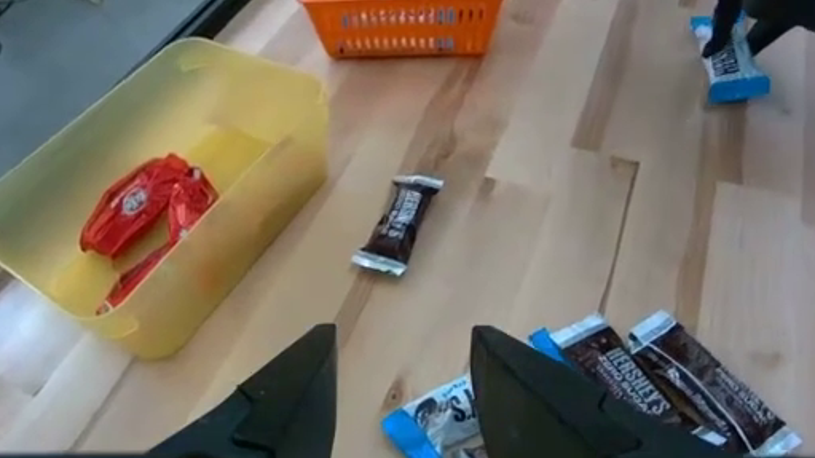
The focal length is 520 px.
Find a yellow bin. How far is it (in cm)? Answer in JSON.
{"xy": [211, 106], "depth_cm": 37.1}
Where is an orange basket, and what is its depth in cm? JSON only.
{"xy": [370, 23], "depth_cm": 38.0}
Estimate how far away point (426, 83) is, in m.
0.39
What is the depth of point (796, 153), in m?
0.31
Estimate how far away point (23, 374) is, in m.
0.29
